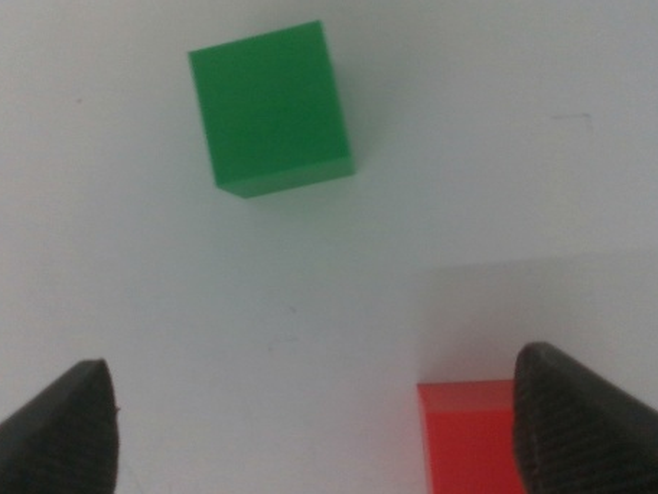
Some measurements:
For the jaws to point directly at the green cube, the camera frame direction is up.
From where the picture was taken, the green cube is about 22.1 centimetres away.
The side of the gripper that the green cube is on is the left.
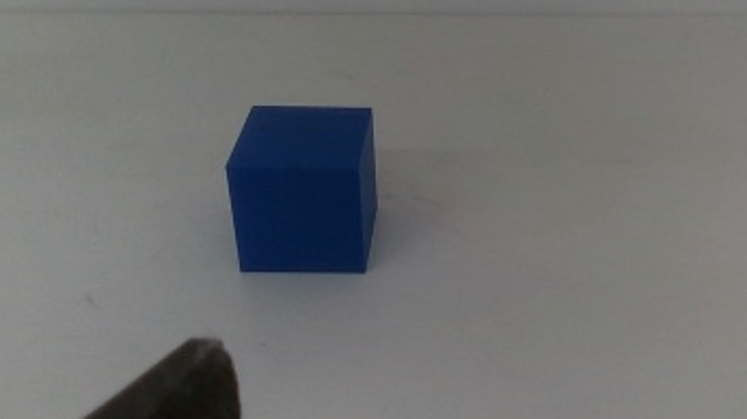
From where the picture was taken, the blue cube is about 38.3 centimetres away.
The side of the gripper that the blue cube is on is the left.
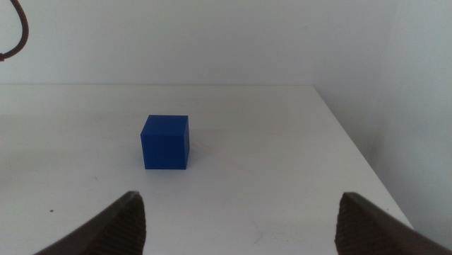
From where the picture was taken, the blue cube is about 38.3 centimetres away.
The side of the gripper that the blue cube is on is the left.
